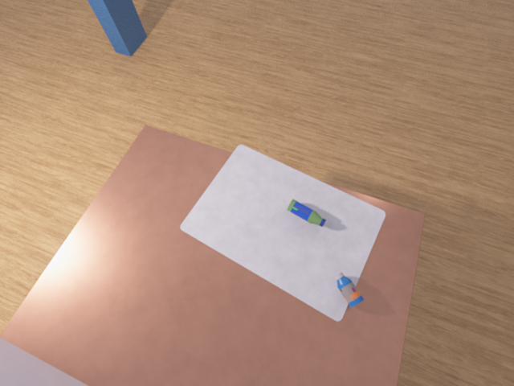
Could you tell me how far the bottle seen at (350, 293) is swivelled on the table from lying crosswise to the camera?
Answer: 61°
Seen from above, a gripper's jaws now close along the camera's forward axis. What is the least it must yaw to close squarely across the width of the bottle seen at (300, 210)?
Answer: 33°
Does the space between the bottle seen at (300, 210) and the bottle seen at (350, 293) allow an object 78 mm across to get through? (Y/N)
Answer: Y
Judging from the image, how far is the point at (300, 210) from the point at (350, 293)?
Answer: 317 mm
